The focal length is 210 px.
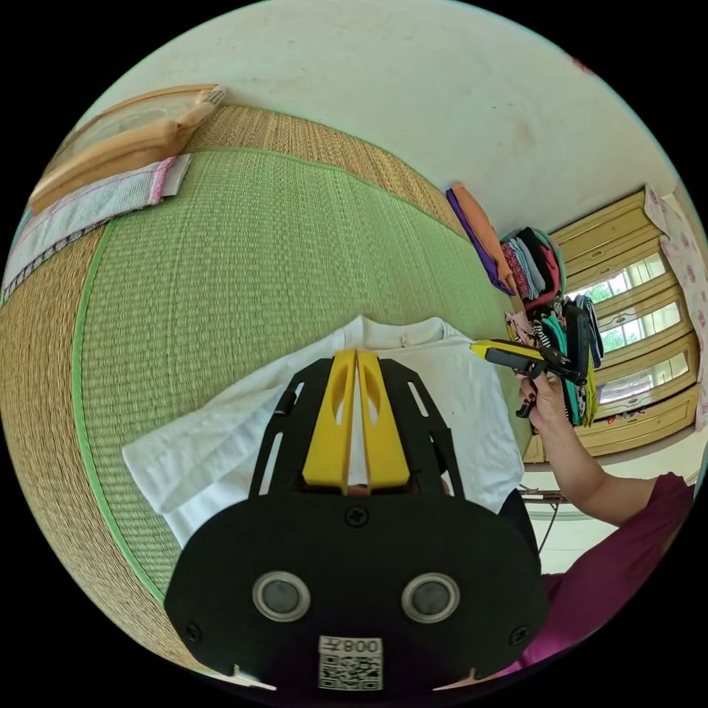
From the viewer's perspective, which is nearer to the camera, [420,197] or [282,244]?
[282,244]

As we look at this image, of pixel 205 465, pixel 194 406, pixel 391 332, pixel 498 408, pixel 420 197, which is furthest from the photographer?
pixel 420 197

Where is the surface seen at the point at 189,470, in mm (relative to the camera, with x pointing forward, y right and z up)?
(120, -135, -91)

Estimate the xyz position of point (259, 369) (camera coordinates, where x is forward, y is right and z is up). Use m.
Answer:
(0.198, -0.098, -0.011)

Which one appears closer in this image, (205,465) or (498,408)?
(205,465)

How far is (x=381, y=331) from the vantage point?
0.980ft

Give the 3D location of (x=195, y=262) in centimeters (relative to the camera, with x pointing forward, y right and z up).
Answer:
(18.2, -18.6, 11.0)

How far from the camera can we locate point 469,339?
444mm

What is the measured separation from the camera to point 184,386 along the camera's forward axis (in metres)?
0.157

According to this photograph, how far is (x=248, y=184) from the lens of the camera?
23.8 cm

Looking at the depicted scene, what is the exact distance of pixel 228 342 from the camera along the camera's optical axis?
0.629ft

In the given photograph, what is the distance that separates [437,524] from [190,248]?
1.033ft

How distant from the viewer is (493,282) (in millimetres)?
785

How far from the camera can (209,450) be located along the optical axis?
133 mm

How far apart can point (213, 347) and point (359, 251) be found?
0.276m

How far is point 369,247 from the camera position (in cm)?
35.0

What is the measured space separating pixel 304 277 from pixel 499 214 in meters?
1.579

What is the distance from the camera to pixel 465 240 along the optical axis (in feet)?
2.425

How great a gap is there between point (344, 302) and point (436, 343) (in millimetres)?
191

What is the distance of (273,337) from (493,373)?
0.532 metres

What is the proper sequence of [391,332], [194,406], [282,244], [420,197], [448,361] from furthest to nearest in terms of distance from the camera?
[420,197] → [448,361] → [391,332] → [282,244] → [194,406]

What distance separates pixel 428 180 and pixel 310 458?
1.187 meters
